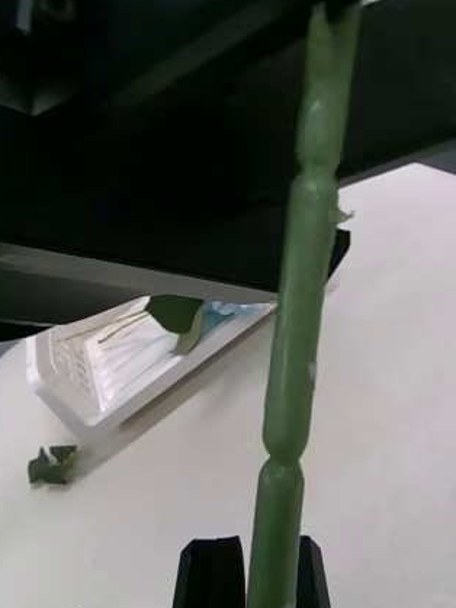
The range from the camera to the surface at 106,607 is 21.1in.
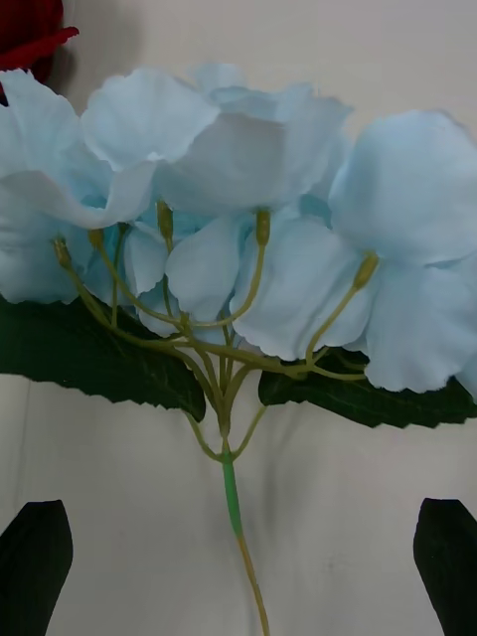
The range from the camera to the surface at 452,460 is 6.1in.
